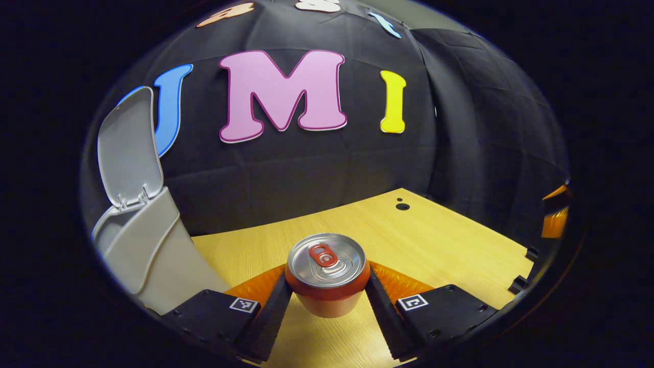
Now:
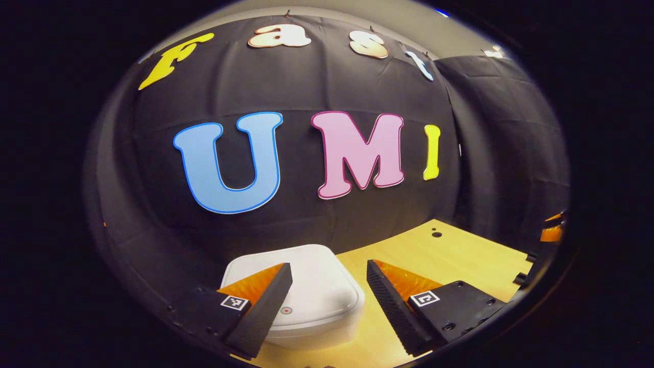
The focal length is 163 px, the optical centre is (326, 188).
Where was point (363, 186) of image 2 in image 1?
[281, 127]
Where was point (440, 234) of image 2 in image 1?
[407, 206]
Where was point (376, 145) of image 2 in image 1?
[301, 79]
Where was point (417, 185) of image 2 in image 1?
[374, 140]
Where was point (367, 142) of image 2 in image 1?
[287, 76]
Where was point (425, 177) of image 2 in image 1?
[383, 128]
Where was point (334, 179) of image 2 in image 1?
[239, 118]
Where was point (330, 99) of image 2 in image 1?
[249, 43]
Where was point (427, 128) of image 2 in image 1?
[384, 73]
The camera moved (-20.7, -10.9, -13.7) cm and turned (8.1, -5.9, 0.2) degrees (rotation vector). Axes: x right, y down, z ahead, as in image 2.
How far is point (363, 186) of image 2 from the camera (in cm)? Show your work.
Match in image 1: (281, 127)
Lens distortion: too large to triangulate
Estimated depth ≈ 57.5 cm
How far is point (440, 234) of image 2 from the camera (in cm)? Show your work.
Match in image 1: (407, 206)
Lens distortion: too large to triangulate
Estimated depth ≈ 66.9 cm
